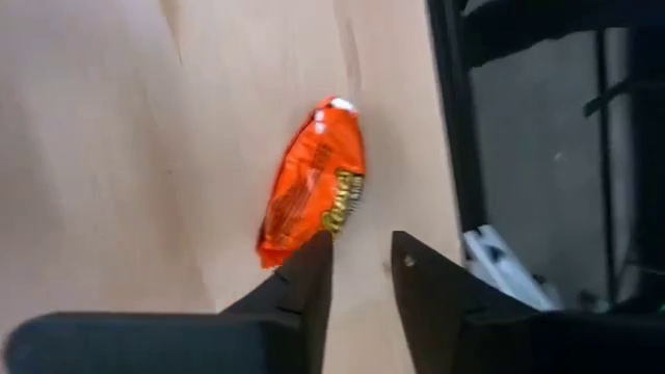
Depth-wise, along the approach, the black frame rail at pixel (x=450, y=114) lies in front of the fingers by 9 cm.
In the left-right direction, the black frame rail at pixel (x=450, y=114) is displaced from the claw by 5 cm to the right.
The gap between the jaw tips and the single orange candy packet at pixel (x=315, y=182) is about 4 cm.
In image space, the end effector points at the black frame rail at pixel (x=450, y=114) after moving up.
